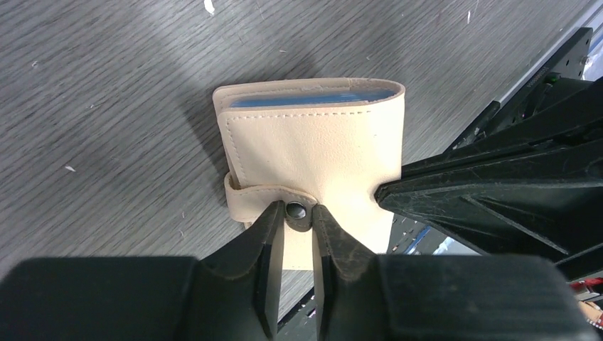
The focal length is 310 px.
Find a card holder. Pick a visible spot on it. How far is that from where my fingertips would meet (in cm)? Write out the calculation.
Where the fingertips would meet: pixel (294, 209), depth ≈ 14.9 cm
Card holder: pixel (315, 152), depth ≈ 12.9 cm
Forward = object depth − fingertip depth = 12.9 − 14.9 = -2.0 cm
Right of the fingertips ≈ 0.9 cm
Down from the fingertips ≈ -2.6 cm
Distance = √(forward² + right² + down²) = √((-2.0)² + 0.9² + (-2.6)²) = 3.4 cm
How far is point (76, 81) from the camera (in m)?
0.104
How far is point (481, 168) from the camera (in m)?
0.124
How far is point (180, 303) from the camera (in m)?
0.031
